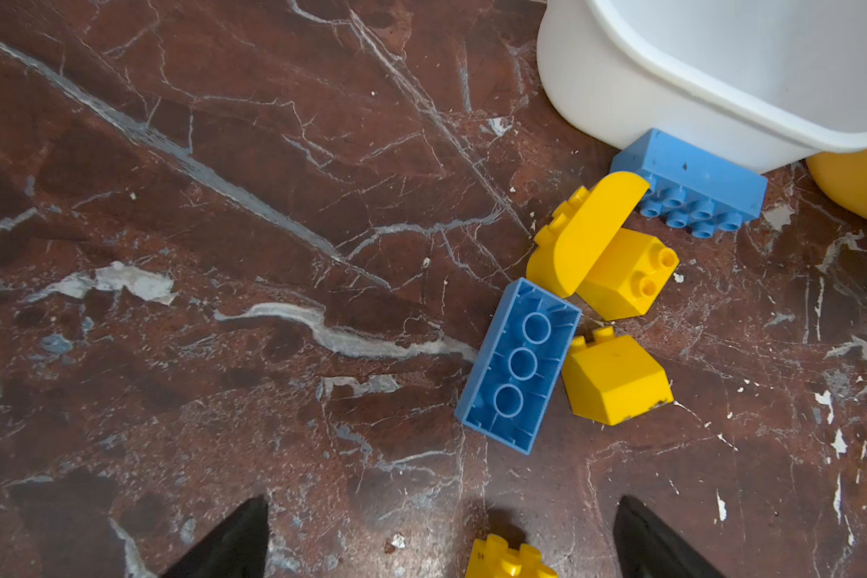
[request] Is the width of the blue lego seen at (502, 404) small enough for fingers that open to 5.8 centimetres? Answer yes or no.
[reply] Yes.
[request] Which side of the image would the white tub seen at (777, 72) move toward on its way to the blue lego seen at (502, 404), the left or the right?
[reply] left
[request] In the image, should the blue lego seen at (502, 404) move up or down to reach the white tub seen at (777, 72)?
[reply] up
